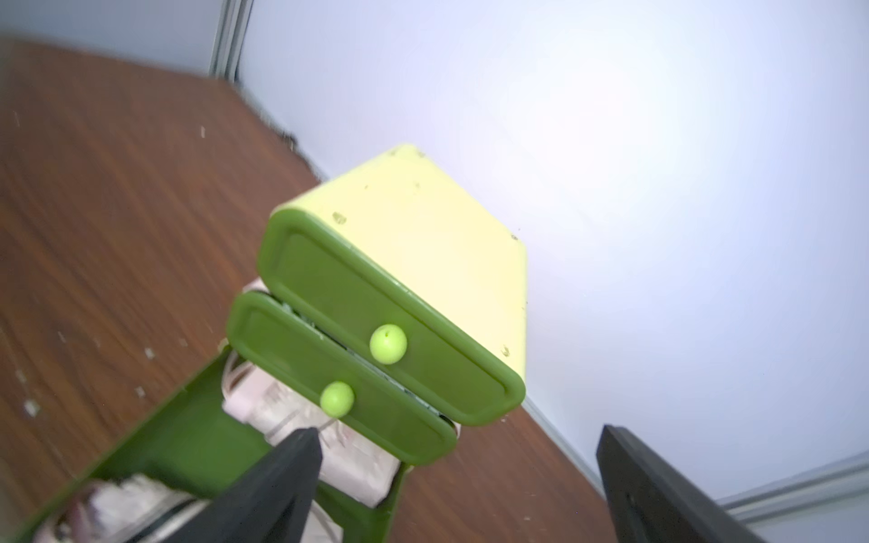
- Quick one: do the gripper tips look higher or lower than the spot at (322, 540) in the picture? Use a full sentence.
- The gripper tips are higher in the picture.
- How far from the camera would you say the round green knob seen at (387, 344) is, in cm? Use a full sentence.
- The round green knob seen at (387, 344) sits 19.8 cm from the camera.
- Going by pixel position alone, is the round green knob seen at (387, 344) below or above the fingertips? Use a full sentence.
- The round green knob seen at (387, 344) appears above the fingertips in the photo.
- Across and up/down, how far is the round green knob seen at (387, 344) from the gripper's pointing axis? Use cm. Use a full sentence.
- The in-plane displacement from the gripper axis to the round green knob seen at (387, 344) amounts to 3.6 cm to the left and 4.0 cm down.
